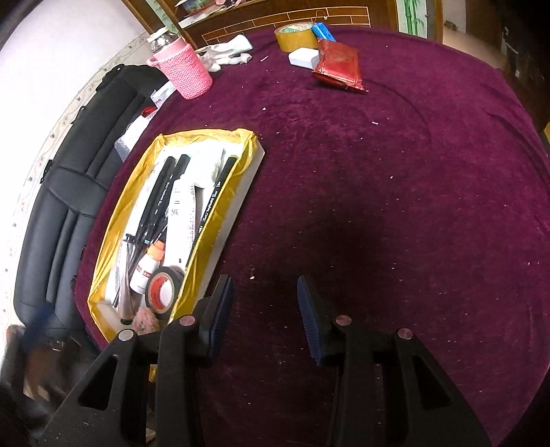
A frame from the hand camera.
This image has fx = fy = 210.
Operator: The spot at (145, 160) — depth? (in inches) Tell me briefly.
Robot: Relative to the camera, the spot at (145, 160) sits at a depth of 10.9 in.
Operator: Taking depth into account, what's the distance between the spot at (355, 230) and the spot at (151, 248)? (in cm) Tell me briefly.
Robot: Measured point to point, the spot at (355, 230) and the spot at (151, 248) are 22.3 cm apart.
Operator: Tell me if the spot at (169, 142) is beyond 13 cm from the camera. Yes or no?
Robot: yes
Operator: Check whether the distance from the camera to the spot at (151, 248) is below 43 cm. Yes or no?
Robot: yes
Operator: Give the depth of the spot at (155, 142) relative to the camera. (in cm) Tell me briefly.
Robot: The spot at (155, 142) is at a depth of 28.3 cm.
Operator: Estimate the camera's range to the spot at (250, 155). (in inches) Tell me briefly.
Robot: The spot at (250, 155) is at a depth of 8.2 in.
